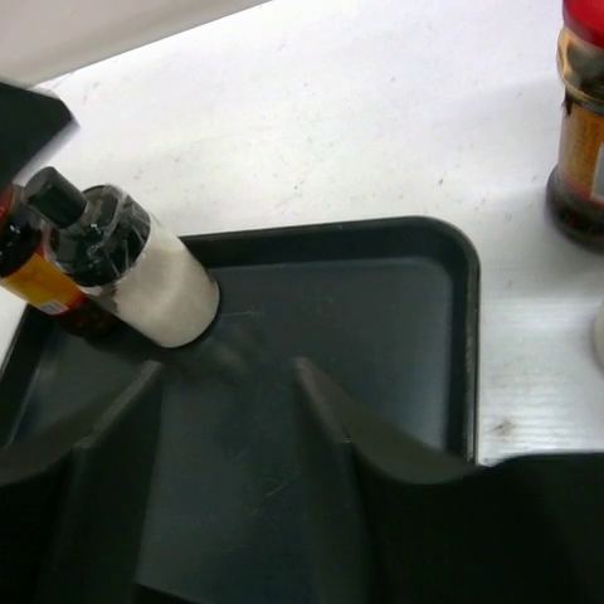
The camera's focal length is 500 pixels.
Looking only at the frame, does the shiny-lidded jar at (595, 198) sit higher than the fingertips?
Yes.
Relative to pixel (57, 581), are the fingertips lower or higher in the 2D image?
The fingertips are higher in the 2D image.
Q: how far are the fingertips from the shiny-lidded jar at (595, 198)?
The fingertips are 19.6 cm from the shiny-lidded jar at (595, 198).
